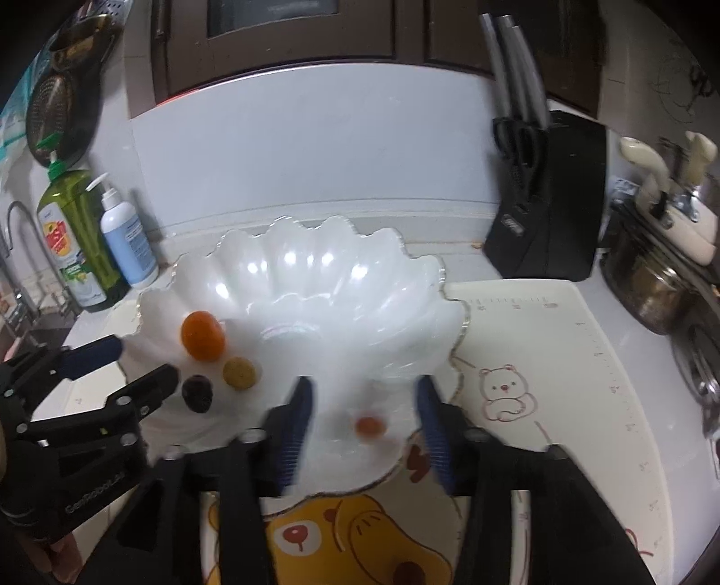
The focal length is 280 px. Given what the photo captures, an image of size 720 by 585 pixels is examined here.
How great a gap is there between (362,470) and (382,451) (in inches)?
0.70

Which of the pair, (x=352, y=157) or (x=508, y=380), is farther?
(x=352, y=157)

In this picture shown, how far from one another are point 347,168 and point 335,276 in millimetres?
150

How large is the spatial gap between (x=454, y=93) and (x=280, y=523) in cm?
45.7

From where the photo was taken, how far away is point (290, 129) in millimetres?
276

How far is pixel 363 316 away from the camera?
0.868ft

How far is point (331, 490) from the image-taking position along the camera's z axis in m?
0.111

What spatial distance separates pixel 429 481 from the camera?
0.165m

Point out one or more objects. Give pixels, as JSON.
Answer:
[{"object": "strainer", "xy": [52, 113]}, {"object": "sink tap", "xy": [34, 235]}]

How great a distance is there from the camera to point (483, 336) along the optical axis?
0.261 metres

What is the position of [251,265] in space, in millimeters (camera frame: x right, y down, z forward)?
(-124, -49, 287)

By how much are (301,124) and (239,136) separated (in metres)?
0.081

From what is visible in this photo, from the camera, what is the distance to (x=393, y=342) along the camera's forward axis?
0.237 meters

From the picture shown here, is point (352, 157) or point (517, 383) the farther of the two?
point (352, 157)

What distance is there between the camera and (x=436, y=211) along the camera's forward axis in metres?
0.366

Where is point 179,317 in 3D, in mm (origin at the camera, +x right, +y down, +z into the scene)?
(-186, 8, 235)

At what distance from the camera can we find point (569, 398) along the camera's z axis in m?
0.201
